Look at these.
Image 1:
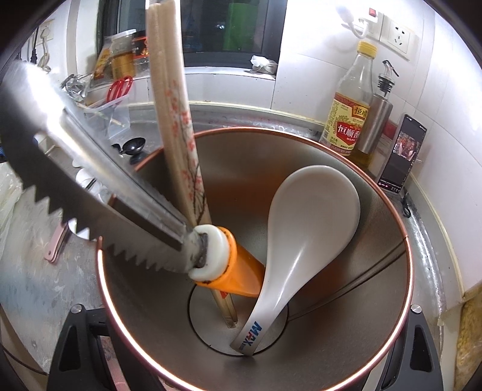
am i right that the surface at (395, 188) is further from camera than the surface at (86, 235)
yes
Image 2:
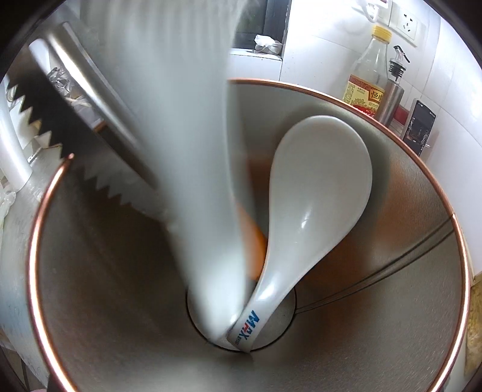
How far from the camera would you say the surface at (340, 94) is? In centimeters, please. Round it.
It's about 29 centimetres away.
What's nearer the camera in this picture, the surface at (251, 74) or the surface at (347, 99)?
I'd say the surface at (347, 99).
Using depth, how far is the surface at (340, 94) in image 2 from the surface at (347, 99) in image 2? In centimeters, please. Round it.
Best guess: 10 centimetres.
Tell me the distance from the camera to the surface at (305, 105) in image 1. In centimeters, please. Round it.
Approximately 33 centimetres.
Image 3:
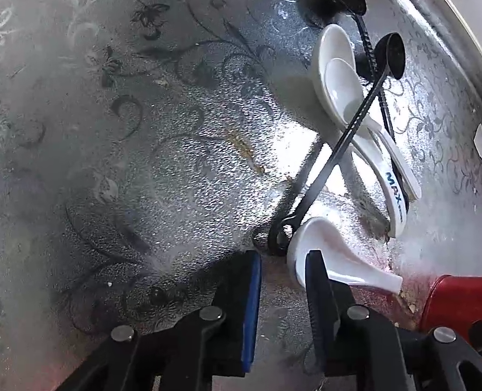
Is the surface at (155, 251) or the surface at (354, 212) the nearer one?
The surface at (155, 251) is closest.
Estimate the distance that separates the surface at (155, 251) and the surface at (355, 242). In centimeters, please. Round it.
About 12 centimetres.
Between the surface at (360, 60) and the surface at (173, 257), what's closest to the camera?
Pretty sure it's the surface at (173, 257).
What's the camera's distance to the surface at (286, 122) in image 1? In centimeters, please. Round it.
Approximately 36 centimetres.
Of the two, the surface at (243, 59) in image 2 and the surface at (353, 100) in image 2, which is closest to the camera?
The surface at (353, 100) in image 2 is in front.
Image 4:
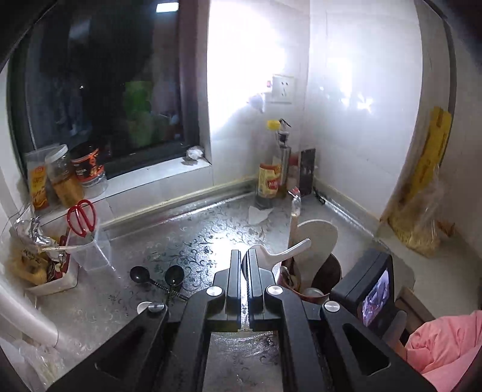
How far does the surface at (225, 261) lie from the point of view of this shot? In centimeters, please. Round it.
The camera is 40 centimetres from the surface at (225, 261).
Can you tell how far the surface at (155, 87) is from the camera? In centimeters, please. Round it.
Roughly 40 centimetres.
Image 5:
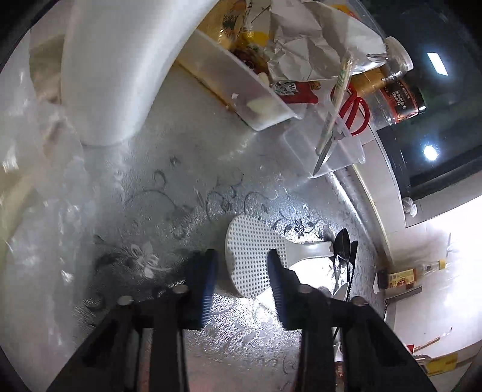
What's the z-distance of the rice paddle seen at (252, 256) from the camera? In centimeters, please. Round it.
15 centimetres or so.
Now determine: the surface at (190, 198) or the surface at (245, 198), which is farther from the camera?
Looks like the surface at (245, 198).
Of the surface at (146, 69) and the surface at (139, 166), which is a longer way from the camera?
The surface at (139, 166), I'd say.
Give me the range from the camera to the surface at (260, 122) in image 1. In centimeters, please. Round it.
Estimated at 37 centimetres.
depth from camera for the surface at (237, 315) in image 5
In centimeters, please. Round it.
13 centimetres or so.
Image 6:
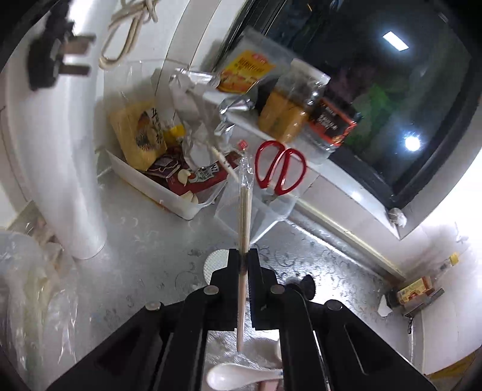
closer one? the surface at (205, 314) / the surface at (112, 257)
The surface at (205, 314) is closer to the camera.
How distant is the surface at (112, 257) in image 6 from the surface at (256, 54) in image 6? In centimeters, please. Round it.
About 43 centimetres.
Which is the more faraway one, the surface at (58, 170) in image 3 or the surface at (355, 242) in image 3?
The surface at (355, 242) in image 3 is deeper.
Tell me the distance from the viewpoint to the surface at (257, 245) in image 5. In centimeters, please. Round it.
Around 15 centimetres.
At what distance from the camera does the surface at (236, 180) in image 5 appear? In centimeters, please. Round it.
Its depth is about 17 centimetres.
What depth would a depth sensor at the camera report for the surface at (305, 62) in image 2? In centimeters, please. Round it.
I'd estimate 25 centimetres.
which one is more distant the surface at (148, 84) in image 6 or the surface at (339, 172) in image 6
The surface at (339, 172) in image 6, I'd say.
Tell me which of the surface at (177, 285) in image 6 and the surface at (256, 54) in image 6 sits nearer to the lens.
the surface at (177, 285) in image 6
